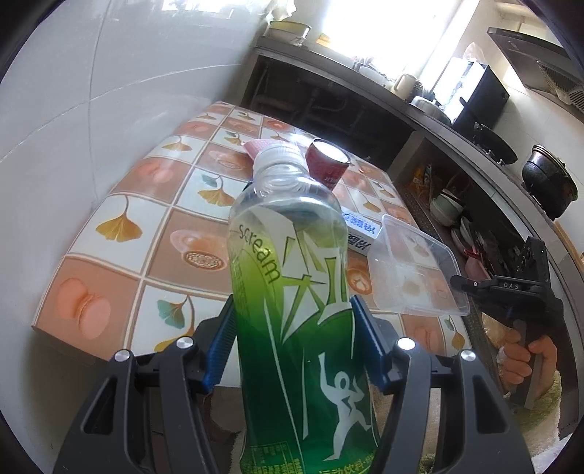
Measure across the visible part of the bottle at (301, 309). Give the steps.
Real size ≈ 5.3 cm
Edge pixels: (237, 313), (351, 307)
Apparent size = √((351 - 237)² + (313 - 307)²) = 114 px
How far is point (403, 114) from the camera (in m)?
1.05
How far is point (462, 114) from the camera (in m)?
0.84
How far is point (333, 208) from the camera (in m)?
0.11
